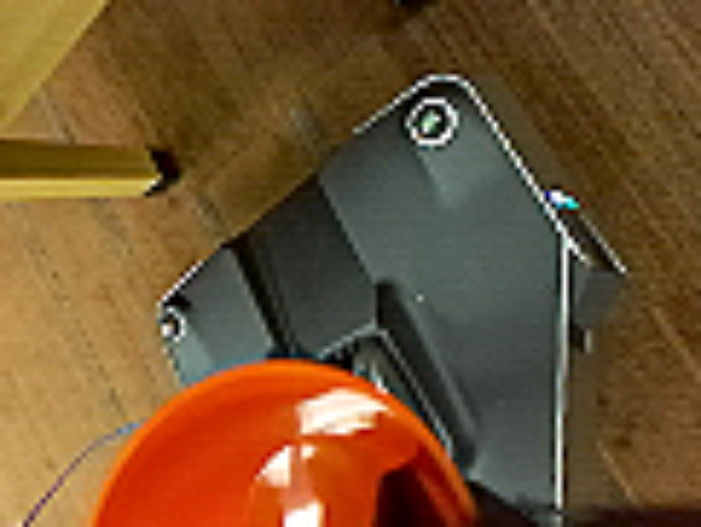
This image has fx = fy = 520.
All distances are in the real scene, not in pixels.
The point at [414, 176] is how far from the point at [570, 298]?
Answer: 8.7 in.
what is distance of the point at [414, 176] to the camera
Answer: 24.4 in.
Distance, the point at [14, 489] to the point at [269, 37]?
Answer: 65.5 in.
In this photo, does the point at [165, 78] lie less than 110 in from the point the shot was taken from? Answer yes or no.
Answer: Yes.
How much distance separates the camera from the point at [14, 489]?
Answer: 67.2 in.
